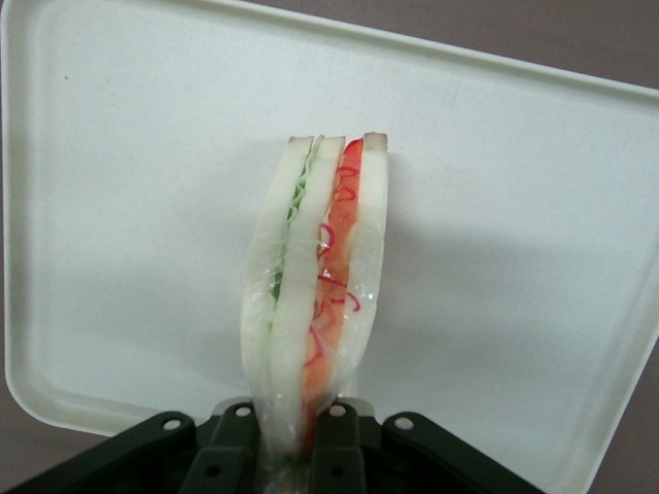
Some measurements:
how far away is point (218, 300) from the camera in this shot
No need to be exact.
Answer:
~10 inches
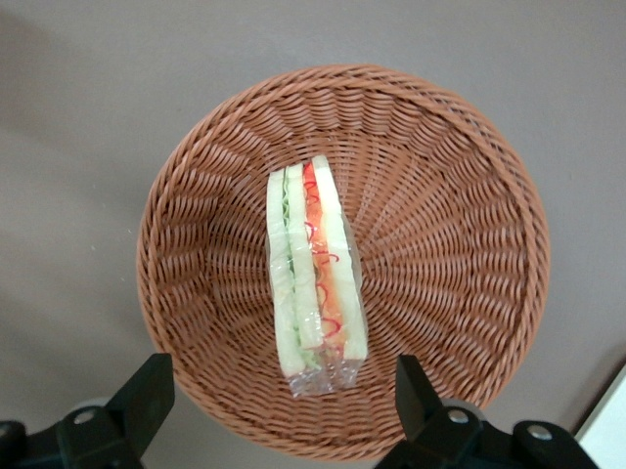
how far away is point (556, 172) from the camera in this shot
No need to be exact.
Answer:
~12 inches
